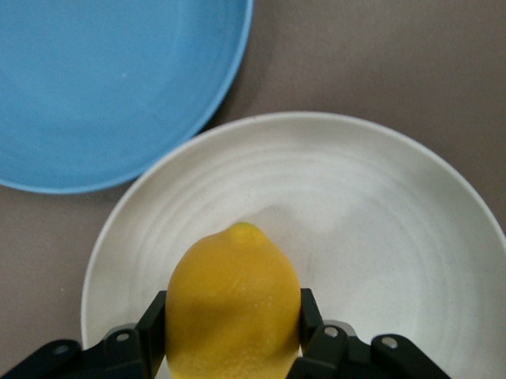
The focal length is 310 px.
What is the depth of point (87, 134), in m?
0.173
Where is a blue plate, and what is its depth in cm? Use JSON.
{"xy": [109, 83], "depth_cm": 17.3}
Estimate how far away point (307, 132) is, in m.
0.150
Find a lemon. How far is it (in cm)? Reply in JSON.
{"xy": [232, 300], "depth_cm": 12.0}
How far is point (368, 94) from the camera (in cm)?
16.7
